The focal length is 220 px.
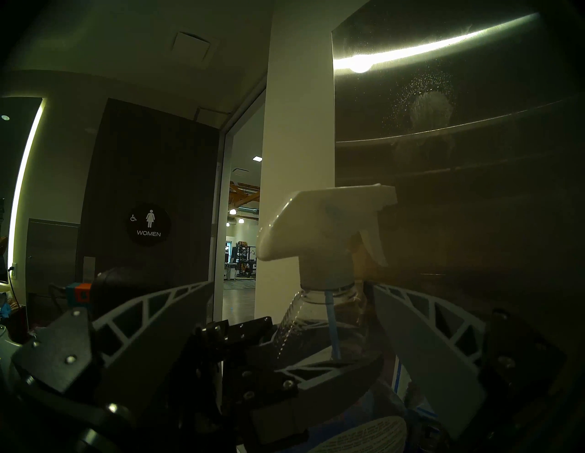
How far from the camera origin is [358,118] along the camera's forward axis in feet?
0.784

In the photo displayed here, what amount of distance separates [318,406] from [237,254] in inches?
159.95

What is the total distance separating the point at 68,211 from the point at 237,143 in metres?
2.027

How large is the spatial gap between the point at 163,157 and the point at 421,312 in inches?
74.20

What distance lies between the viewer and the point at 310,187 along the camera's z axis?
0.389m

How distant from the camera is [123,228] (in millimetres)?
1392

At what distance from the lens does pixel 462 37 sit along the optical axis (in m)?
0.143

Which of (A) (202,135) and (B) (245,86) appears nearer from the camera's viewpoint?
(B) (245,86)

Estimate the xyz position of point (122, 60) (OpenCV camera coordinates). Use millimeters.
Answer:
(-1259, -1244, 1348)

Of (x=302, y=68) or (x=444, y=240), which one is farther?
(x=302, y=68)

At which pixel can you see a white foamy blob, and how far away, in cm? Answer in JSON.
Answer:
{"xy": [429, 107], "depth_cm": 17.3}

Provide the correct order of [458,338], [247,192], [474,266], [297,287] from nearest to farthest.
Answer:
[458,338], [474,266], [297,287], [247,192]

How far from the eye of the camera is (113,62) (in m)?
1.342

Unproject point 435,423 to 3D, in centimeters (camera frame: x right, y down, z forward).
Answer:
(11.8, 15.9, 13.6)

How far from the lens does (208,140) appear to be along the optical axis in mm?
1825

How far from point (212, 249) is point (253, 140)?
1.633 meters

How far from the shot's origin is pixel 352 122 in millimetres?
247

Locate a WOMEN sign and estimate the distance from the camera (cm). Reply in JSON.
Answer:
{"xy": [149, 225], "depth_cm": 149.6}

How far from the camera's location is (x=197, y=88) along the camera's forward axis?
67.10 inches
